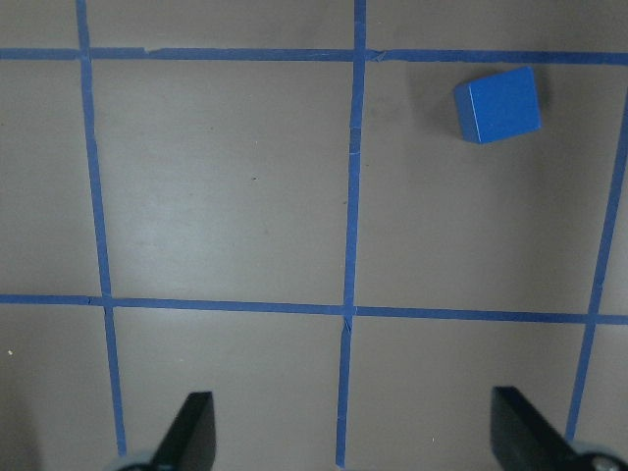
the blue block at (497, 104) in-plane gripper correction = right 13 centimeters, then up 14 centimeters
